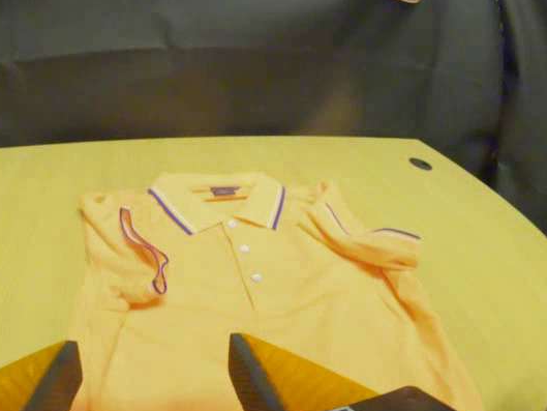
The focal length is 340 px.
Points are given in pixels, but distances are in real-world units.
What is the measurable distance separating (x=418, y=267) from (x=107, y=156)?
50.6 cm

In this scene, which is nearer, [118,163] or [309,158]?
[118,163]

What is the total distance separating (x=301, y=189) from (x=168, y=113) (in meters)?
0.331

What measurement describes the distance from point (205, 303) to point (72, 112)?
517 millimetres

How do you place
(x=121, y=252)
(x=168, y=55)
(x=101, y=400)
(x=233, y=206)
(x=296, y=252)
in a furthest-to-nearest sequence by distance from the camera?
1. (x=168, y=55)
2. (x=233, y=206)
3. (x=296, y=252)
4. (x=121, y=252)
5. (x=101, y=400)

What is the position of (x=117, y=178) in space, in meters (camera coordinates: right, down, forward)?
(-0.225, -0.045, 0.439)

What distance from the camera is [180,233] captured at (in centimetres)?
35.8

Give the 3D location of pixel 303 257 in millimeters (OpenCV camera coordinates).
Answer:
(35, 62, 355)

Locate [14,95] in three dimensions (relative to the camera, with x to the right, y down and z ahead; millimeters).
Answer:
(-481, -251, 462)

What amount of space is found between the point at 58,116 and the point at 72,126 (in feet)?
0.129

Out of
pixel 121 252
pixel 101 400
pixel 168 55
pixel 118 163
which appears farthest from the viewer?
pixel 168 55

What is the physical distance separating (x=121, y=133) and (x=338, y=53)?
20.21 inches

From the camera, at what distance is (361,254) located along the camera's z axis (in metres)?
0.358

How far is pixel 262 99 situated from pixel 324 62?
17.3 centimetres

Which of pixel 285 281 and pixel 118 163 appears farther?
pixel 118 163

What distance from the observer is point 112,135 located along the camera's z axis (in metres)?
0.593

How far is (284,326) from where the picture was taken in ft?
0.893

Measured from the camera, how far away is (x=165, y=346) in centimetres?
22.9

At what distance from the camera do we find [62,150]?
488mm

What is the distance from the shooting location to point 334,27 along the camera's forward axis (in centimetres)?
61.8

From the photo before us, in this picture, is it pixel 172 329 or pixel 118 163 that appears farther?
pixel 118 163

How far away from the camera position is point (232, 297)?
0.291 meters

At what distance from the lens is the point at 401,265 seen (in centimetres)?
33.4
